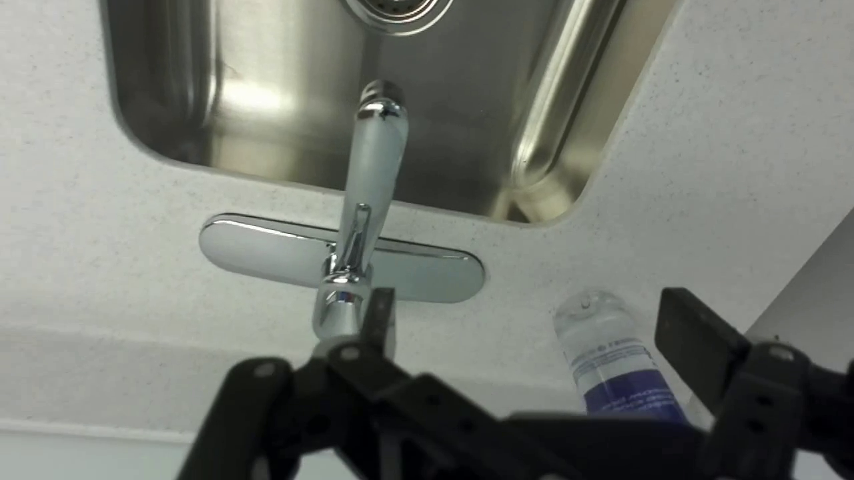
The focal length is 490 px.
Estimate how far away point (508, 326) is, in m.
0.51
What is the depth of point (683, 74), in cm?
36.8
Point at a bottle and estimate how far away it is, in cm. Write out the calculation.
Pixel: (621, 384)
Edges: (577, 387), (647, 349)
Apparent size = √((647 - 577)² + (387 - 349)²) = 80 px
True size ≈ 7.5 cm
Depth = focal length · true size / apparent size = 490 · 7.5 / 80 = 45.9 cm
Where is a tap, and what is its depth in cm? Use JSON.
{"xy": [381, 132], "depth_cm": 22.9}
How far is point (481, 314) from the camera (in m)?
0.50
